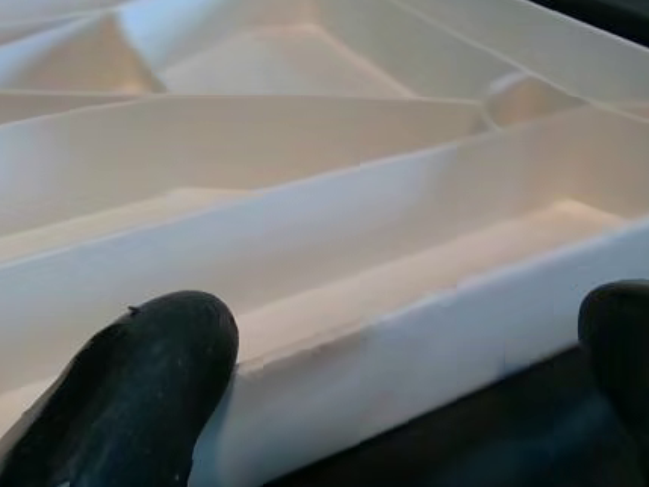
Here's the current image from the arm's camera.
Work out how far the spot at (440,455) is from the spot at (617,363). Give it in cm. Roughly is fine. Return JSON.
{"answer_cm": 5}
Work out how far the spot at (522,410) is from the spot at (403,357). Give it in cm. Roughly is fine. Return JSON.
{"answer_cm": 4}
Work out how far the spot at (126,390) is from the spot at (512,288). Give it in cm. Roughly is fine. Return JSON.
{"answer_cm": 8}
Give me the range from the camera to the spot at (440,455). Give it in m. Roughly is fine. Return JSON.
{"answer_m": 0.13}
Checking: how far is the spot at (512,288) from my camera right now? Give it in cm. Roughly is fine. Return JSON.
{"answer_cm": 12}
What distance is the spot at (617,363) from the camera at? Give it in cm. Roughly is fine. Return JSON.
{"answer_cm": 9}
